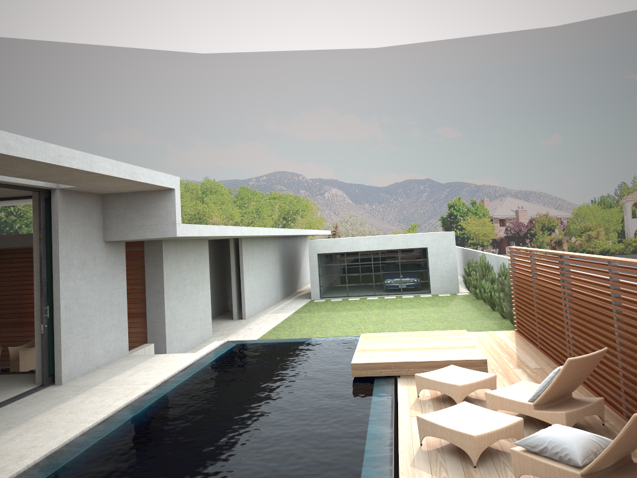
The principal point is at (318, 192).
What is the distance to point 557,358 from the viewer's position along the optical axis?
838 centimetres

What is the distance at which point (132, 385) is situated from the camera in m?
8.77

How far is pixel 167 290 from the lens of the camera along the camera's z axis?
13.5 metres

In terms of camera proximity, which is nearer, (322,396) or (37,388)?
(322,396)

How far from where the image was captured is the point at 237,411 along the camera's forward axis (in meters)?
7.10

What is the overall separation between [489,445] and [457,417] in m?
0.52

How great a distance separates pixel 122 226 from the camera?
10651mm

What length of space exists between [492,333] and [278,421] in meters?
6.17

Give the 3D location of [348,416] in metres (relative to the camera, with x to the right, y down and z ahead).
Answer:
(0.37, 2.70, 6.66)

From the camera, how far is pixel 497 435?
5138mm

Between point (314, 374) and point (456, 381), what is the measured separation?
269cm

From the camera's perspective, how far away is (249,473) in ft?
17.0

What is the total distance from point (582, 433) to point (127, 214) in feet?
28.4

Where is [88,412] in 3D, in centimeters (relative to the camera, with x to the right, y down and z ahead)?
(-310, 297, 742)

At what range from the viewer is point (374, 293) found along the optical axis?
25.5 metres

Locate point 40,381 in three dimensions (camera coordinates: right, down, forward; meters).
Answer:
(-4.63, 3.13, 9.14)

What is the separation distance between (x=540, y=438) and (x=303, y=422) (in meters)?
2.92

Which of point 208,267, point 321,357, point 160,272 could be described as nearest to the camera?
point 321,357

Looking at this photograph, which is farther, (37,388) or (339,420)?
(37,388)

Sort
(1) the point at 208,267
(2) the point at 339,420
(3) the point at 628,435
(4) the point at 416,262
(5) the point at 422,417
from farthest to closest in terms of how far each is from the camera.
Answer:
(4) the point at 416,262, (1) the point at 208,267, (2) the point at 339,420, (5) the point at 422,417, (3) the point at 628,435

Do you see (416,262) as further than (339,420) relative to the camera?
Yes

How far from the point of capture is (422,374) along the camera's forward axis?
722 cm

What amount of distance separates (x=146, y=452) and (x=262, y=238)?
58.0 ft
